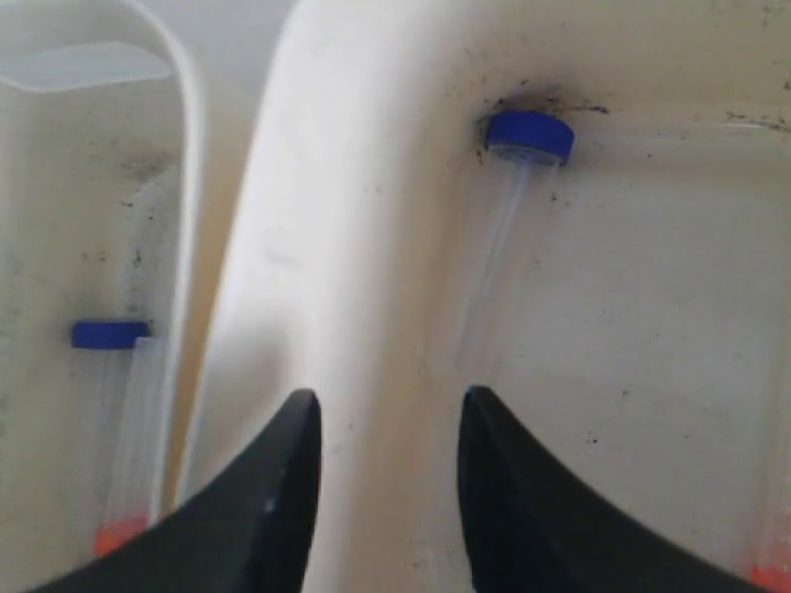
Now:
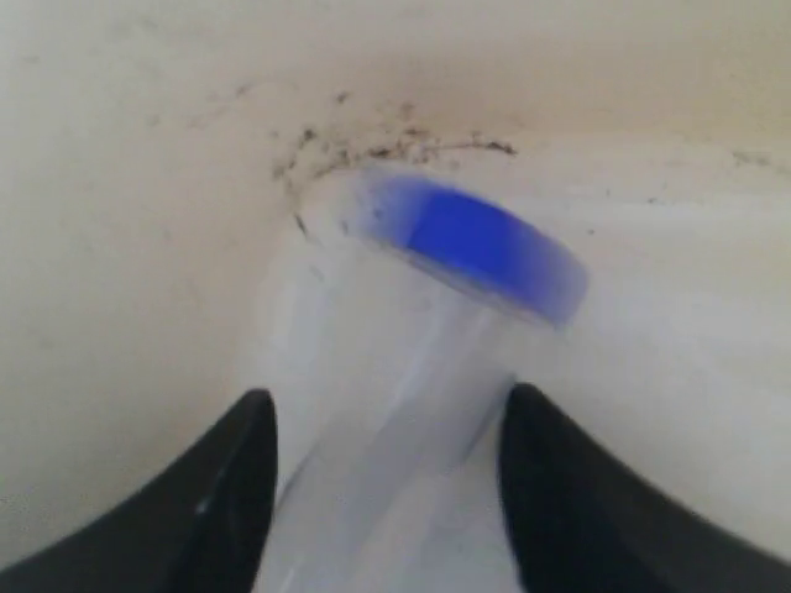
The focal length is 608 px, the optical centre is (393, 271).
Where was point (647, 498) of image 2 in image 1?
on the gripper
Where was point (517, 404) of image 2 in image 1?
on the gripper
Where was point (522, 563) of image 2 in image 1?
on the gripper
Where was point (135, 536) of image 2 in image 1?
on the gripper
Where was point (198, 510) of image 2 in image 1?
on the gripper
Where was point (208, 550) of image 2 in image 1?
on the gripper
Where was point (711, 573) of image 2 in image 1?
on the gripper
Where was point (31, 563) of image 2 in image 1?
on the gripper
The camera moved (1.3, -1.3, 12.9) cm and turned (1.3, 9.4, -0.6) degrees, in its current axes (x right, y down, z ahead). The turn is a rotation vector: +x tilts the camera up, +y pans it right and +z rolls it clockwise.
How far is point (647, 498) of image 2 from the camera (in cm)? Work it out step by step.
Match in image 1: it moves with the camera, so can't triangulate
Estimated depth ≈ 8.2 cm
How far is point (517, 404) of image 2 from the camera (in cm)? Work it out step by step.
Match in image 1: it moves with the camera, so can't triangulate
Estimated depth ≈ 11.2 cm
